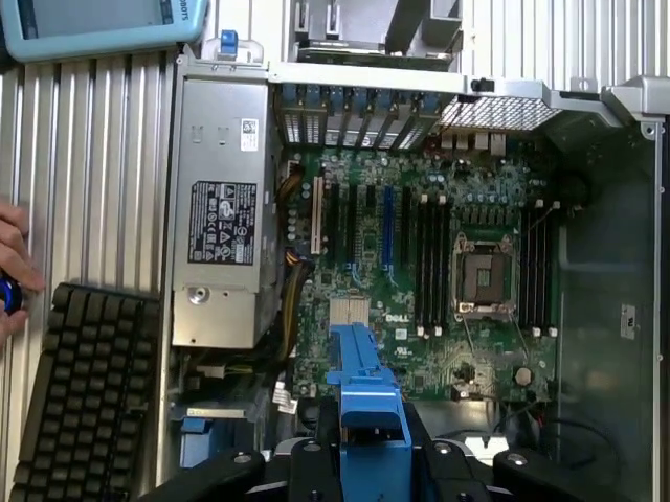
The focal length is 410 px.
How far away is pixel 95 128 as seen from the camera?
482 mm

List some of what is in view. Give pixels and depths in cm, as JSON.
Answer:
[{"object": "keyboard", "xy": [83, 404], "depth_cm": 44.3}, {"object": "blue carrier", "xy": [366, 414], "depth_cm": 10.6}]

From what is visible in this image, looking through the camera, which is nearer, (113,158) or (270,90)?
(270,90)

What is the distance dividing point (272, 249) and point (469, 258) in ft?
0.768

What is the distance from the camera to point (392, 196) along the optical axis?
1.546 feet

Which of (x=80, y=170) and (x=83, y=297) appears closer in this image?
(x=83, y=297)

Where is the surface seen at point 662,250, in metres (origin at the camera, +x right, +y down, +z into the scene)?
(0.272, -0.004, 0.338)

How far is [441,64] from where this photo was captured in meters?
0.431

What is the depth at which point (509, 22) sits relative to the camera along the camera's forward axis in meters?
0.511

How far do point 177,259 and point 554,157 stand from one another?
43.4 centimetres

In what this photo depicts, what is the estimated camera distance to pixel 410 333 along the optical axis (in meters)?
0.474

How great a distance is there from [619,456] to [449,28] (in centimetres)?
48.2

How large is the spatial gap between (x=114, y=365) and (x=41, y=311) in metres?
0.122

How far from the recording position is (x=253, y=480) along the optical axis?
0.298 feet

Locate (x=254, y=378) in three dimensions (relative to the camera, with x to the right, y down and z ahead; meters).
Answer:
(-0.079, 0.122, 0.412)

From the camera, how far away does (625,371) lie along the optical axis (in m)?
0.379

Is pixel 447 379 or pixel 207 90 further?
pixel 447 379

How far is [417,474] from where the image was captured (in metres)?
0.102
